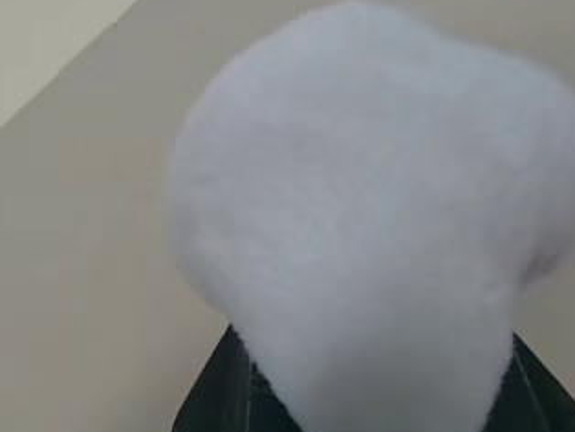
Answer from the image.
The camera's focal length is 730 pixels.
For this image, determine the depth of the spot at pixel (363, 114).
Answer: 6.5 centimetres
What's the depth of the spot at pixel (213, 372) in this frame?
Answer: 6.8 centimetres
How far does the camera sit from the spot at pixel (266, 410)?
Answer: 6.2 centimetres
